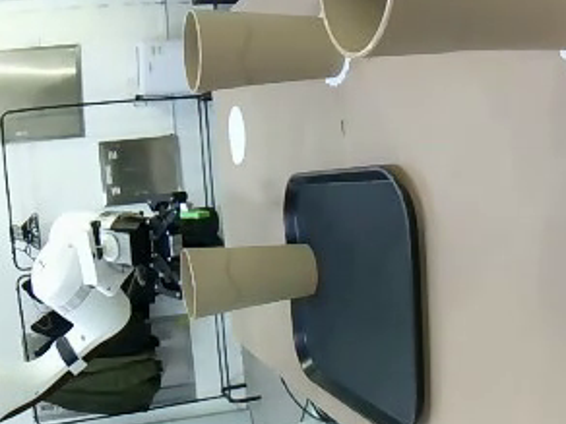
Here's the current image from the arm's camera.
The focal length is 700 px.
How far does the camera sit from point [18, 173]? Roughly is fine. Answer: It's about 4.3 meters away.
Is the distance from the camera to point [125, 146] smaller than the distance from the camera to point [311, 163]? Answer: No
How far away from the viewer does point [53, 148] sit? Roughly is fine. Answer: Close to 4.4 meters.
